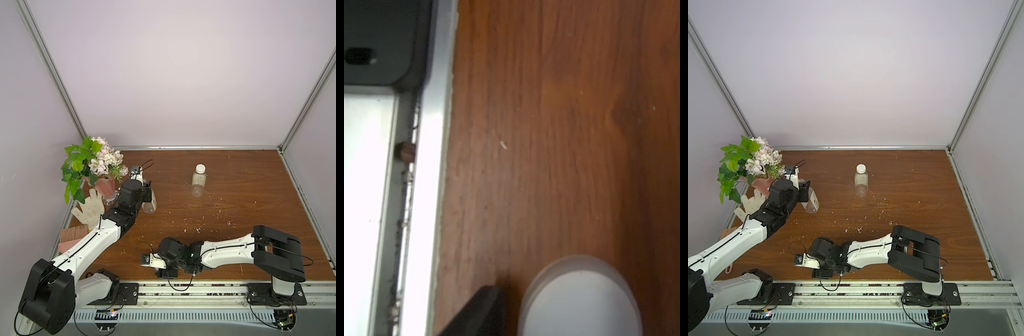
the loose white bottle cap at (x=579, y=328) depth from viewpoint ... 3.8 in.
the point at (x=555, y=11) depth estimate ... 4.7 in.
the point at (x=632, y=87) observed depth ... 4.4 in.
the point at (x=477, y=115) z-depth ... 4.7 in.
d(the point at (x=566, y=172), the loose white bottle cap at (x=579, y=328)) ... 1.9 in.
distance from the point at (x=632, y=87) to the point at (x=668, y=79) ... 0.6 in.
